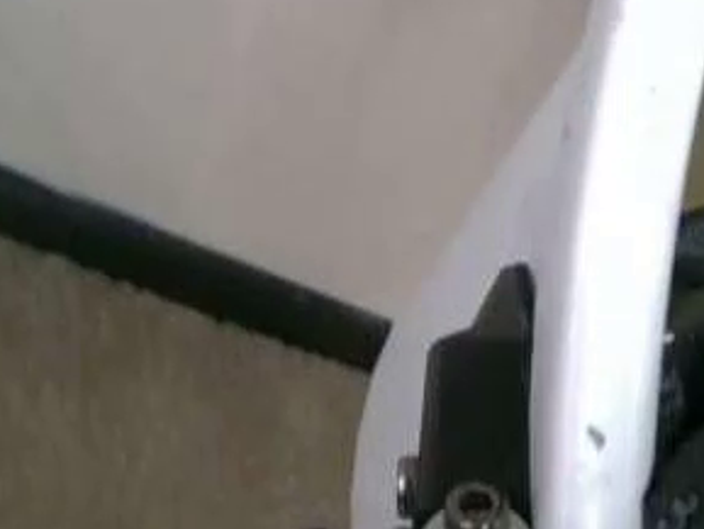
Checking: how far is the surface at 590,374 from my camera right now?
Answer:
The estimated depth of the surface at 590,374 from the camera is 8.3 centimeters.
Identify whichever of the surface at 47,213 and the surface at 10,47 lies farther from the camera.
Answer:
When the surface at 47,213 and the surface at 10,47 are compared by camera distance, the farther is the surface at 47,213.
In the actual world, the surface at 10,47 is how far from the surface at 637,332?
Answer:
Straight-line distance, the surface at 10,47 to the surface at 637,332: 43.6 centimeters.
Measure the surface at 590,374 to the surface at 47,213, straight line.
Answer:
The surface at 47,213 lies at a distance from the surface at 590,374 of about 51.3 centimeters.
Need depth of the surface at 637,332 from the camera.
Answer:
The z-distance from the camera to the surface at 637,332 is 8.3 centimeters.
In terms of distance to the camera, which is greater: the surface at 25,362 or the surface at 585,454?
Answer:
Of the surface at 25,362 and the surface at 585,454, the camera is farther from the surface at 25,362.
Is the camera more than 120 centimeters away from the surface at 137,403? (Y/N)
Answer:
N.
